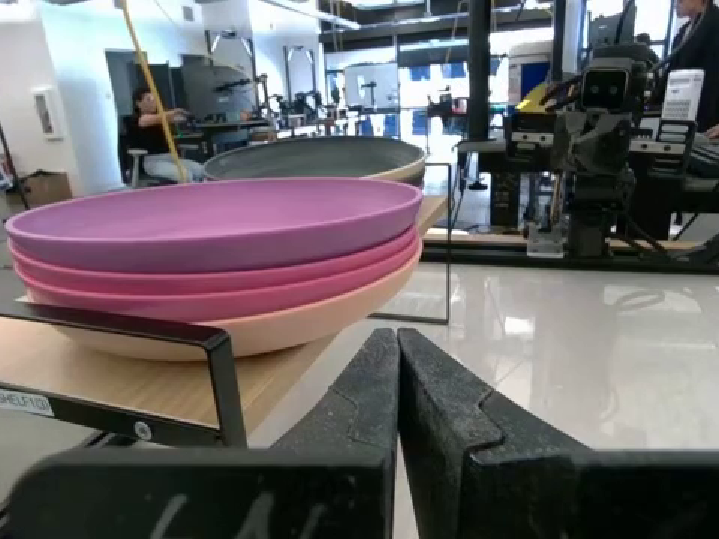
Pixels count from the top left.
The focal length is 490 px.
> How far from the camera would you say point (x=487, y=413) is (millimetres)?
67 millimetres.
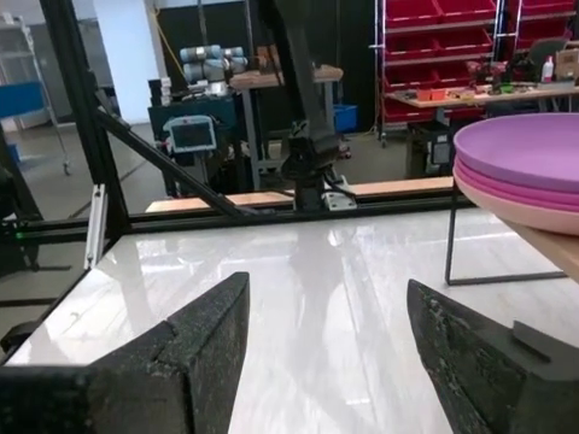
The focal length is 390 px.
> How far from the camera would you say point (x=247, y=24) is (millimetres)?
3563 millimetres.
